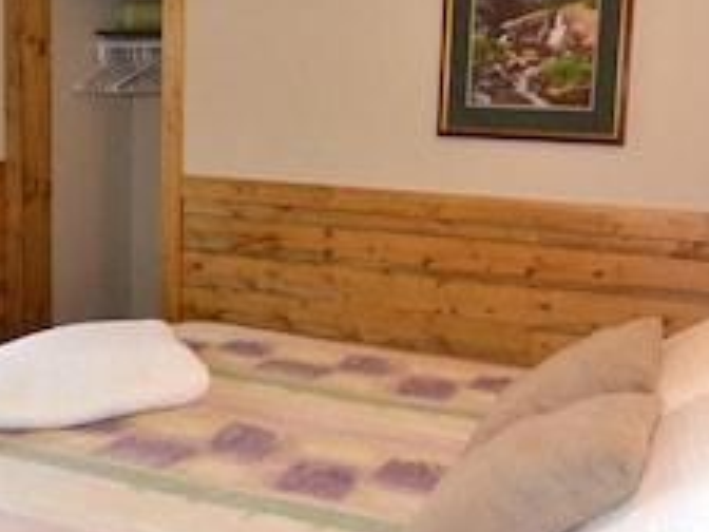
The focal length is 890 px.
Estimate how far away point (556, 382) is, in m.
1.704
